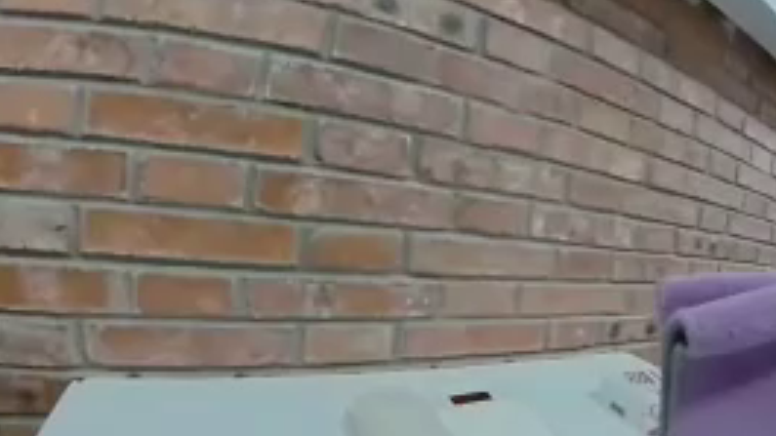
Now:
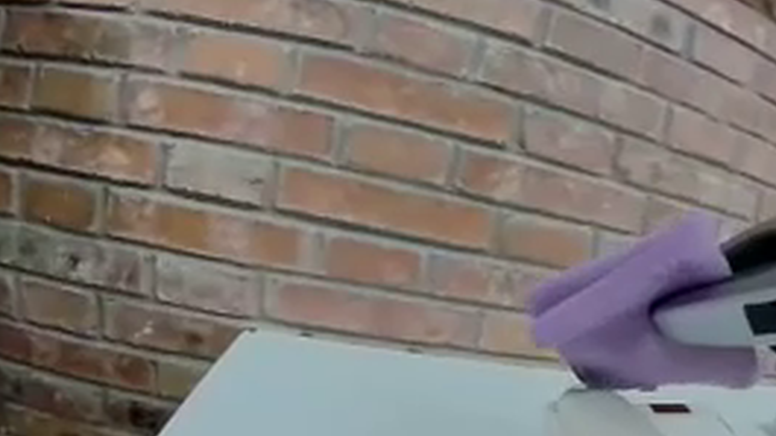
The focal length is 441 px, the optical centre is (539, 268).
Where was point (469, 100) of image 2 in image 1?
[259, 119]
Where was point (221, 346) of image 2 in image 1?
[52, 400]
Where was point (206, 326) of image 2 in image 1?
[36, 382]
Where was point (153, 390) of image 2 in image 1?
out of view
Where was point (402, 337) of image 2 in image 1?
[227, 364]
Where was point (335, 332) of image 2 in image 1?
[160, 368]
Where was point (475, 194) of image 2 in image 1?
[277, 212]
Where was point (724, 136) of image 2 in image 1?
[526, 125]
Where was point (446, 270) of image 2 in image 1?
[259, 291]
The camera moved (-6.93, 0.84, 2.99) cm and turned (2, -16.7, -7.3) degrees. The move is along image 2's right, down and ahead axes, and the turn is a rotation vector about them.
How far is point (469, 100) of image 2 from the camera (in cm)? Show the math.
In image 1: (259, 119)
Lens distortion: too large to triangulate
Estimated depth ≈ 45.4 cm
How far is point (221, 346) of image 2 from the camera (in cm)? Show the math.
In image 1: (52, 400)
Lens distortion: too large to triangulate
Estimated depth ≈ 42.6 cm
